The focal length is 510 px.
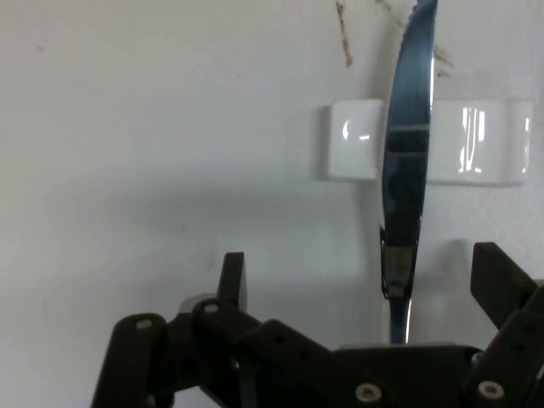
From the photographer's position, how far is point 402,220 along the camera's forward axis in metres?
0.189

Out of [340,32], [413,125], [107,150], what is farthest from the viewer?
[107,150]

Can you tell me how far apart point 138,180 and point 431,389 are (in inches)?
6.66

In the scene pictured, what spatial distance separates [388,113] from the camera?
186 mm

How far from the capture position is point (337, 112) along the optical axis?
0.204 m

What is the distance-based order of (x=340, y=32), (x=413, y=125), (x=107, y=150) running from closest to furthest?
(x=413, y=125), (x=340, y=32), (x=107, y=150)

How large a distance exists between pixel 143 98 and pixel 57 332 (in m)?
0.117

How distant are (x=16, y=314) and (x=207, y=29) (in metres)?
0.160

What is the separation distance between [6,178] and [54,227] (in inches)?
1.32

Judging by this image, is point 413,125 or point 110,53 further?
point 110,53

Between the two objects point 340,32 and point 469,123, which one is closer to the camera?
point 469,123

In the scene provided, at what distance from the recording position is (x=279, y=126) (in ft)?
0.731

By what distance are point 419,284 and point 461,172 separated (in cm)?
5.0

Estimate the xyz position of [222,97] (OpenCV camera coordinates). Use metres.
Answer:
(-0.022, -0.047, 0.227)

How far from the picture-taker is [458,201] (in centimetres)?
20.9

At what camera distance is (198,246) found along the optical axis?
0.231 meters

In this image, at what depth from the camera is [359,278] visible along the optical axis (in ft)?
0.716

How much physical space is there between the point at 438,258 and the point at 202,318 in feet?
0.388

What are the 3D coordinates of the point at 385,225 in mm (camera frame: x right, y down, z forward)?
(42, 8, 192)

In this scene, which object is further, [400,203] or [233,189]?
[233,189]

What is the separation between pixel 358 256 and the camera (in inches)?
8.59

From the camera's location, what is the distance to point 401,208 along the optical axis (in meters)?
0.188

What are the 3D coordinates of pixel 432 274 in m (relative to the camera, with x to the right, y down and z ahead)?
(0.066, 0.030, 0.212)
